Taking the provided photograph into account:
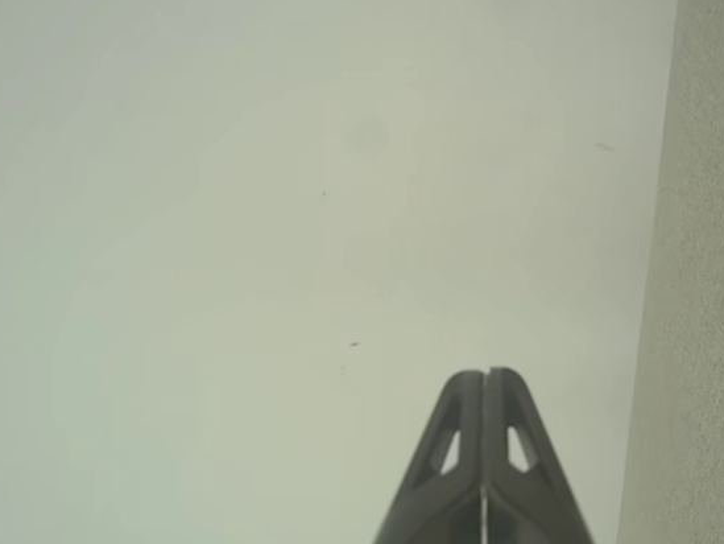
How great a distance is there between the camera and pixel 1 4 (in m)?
0.447

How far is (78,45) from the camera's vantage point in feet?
1.460

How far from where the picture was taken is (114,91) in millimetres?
446

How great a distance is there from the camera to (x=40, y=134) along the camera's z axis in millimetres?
464

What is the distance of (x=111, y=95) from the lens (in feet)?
1.468

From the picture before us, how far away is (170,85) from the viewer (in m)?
0.441
